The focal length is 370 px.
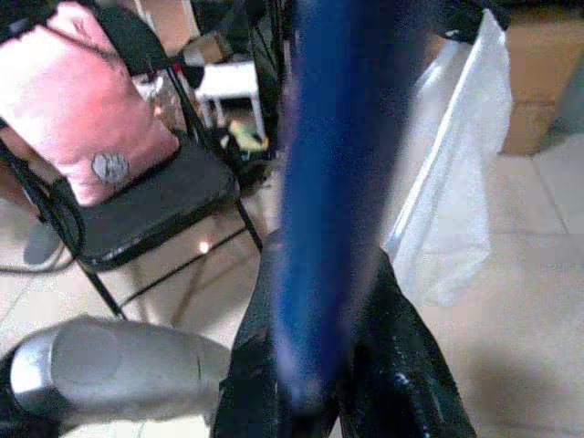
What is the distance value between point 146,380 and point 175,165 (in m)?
0.671

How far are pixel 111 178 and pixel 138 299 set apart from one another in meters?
0.475

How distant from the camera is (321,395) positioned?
64mm

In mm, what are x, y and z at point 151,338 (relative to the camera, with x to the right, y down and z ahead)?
(-136, 121, 351)

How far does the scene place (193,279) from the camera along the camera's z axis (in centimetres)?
118.1

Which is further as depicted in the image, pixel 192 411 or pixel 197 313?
pixel 197 313

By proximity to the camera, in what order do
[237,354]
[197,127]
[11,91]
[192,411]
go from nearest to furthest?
[237,354]
[192,411]
[11,91]
[197,127]

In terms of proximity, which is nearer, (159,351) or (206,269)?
(159,351)

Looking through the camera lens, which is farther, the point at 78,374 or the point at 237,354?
the point at 78,374

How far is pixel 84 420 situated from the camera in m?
0.291

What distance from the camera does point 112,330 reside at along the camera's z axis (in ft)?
1.049

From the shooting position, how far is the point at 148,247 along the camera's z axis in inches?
30.92

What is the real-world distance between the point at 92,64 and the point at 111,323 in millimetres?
660

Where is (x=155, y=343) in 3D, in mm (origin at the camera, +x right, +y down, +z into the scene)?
(-133, 126, 352)

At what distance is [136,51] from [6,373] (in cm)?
75.2

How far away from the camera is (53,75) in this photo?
733 mm

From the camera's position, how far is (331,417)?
70 millimetres

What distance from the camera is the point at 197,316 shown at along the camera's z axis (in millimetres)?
1086

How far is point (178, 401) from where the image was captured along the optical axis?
0.366m

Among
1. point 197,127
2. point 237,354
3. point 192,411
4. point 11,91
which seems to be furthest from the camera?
point 197,127

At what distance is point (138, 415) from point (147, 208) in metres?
0.568

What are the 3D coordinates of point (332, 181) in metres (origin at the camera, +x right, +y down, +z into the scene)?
(0.007, -0.005, 0.061)
